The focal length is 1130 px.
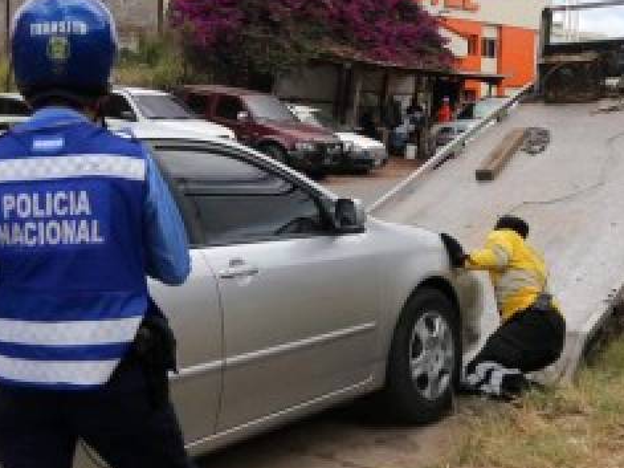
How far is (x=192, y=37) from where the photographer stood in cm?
2770

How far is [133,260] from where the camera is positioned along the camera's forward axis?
2676 millimetres

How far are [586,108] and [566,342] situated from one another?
141 inches

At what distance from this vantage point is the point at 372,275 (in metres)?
5.26

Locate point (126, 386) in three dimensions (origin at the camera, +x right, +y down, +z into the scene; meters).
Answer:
(-0.45, 0.37, 2.68)

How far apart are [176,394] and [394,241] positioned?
1.79 meters

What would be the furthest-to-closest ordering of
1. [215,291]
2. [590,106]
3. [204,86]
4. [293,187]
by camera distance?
1. [204,86]
2. [590,106]
3. [293,187]
4. [215,291]

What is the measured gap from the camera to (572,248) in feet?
24.1

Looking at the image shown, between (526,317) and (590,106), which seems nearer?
(526,317)

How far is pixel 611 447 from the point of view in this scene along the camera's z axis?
454cm

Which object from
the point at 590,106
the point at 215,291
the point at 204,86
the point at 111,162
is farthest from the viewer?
the point at 204,86

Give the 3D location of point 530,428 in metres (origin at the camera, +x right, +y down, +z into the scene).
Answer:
(0.93, 0.84, 4.95)

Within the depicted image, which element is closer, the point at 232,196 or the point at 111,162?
the point at 111,162

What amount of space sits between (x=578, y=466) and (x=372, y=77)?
27648mm

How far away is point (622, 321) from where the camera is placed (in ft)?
22.3

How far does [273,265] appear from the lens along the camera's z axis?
4.63 meters

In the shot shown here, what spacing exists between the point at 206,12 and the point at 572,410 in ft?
77.1

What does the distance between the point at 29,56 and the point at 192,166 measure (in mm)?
1930

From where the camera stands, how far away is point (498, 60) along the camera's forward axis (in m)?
43.4

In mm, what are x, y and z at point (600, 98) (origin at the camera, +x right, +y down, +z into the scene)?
(2282, -1068, 9479)

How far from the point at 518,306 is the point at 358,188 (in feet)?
44.1

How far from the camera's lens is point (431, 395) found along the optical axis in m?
5.74

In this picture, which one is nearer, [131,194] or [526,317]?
[131,194]
